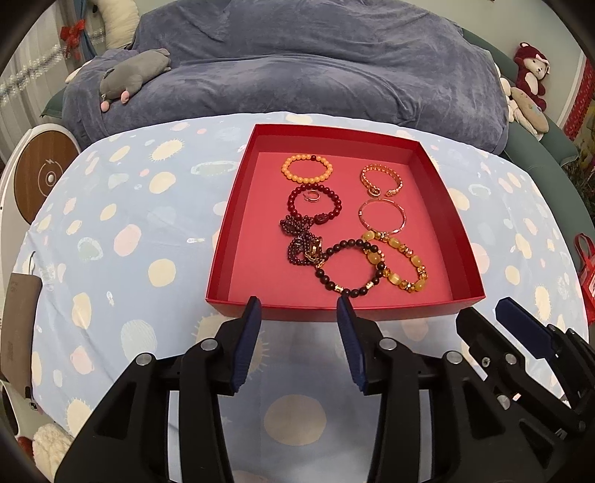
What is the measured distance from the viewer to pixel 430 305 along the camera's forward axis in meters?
0.156

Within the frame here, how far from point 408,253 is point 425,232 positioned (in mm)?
50

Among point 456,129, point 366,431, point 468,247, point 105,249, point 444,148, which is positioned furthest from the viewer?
point 456,129

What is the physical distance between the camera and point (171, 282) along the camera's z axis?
204 millimetres

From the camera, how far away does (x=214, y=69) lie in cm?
75.9

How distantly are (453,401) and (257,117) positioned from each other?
18.18 inches

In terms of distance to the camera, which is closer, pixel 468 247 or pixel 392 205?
pixel 468 247

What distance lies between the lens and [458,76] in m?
0.714

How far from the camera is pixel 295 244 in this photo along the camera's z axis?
0.226 metres

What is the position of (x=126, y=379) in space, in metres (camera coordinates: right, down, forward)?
(-0.060, 0.049, 0.052)

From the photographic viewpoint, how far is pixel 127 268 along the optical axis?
0.679ft

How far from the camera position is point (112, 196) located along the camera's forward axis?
0.883 ft

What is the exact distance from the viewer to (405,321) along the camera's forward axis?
0.192 metres

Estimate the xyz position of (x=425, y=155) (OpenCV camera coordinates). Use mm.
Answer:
(177, -119, 266)

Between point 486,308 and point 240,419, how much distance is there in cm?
28.3

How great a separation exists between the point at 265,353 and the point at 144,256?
0.171m

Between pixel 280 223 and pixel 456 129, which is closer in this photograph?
pixel 280 223
